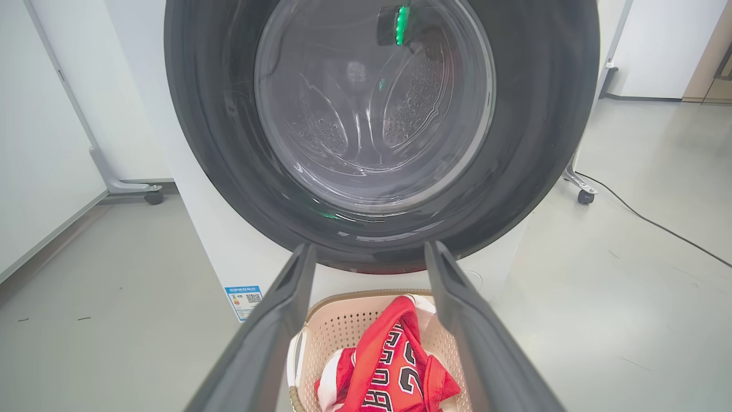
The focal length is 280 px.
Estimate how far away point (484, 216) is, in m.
0.378
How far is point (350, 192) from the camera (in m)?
0.431
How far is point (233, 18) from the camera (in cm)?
28.8
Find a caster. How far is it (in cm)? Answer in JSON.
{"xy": [585, 198], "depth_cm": 114.5}
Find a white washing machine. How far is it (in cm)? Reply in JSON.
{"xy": [392, 172], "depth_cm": 42.9}
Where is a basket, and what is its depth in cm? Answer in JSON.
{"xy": [341, 316], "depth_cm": 47.1}
